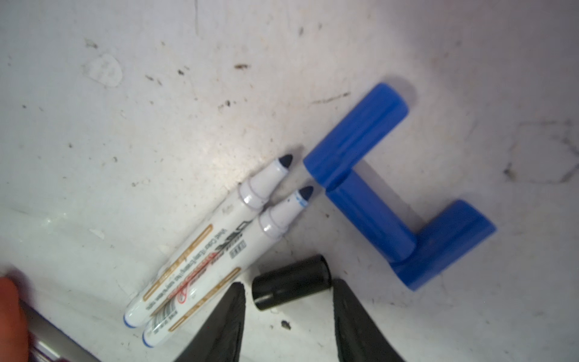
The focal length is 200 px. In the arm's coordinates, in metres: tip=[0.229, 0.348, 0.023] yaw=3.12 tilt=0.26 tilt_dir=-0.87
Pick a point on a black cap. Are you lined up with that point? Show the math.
Black cap: pixel (292, 281)
Going straight down, the gripper lands at: (284, 291)
Error right in the image ≈ 0.004 m
Error up in the image ≈ 0.007 m
Image right, in the arm's axes = (cos(yaw), sin(yaw)) = (cos(3.12), sin(3.12)) = (-1.000, 0.022)
Image up, in the arm's axes = (-sin(yaw), cos(yaw)) = (-0.022, -1.000)
Move = error right * image right + error up * image up = 0.004 * (-1.000, 0.022) + 0.007 * (-0.022, -1.000) = (-0.004, -0.007) m
Target = tip + move = (0.229, 0.348) + (-0.004, -0.007) = (0.225, 0.341) m
Length of the move = sqrt((-0.004)^2 + (-0.007)^2) = 0.008 m
Lined up (within 0.02 m)? 0.008 < 0.02, so yes
